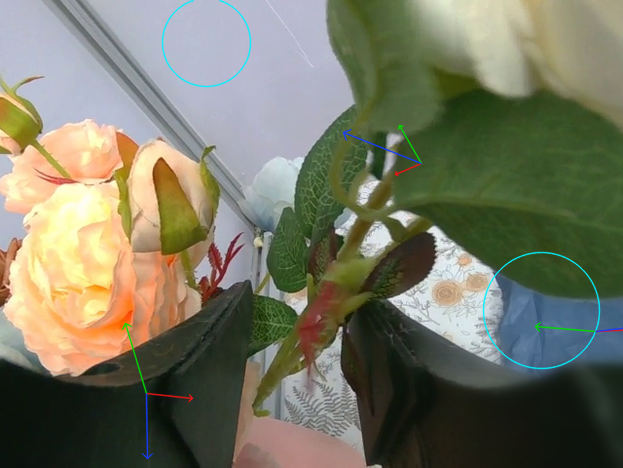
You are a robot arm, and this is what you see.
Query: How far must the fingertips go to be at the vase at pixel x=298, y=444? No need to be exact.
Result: ~289 millimetres
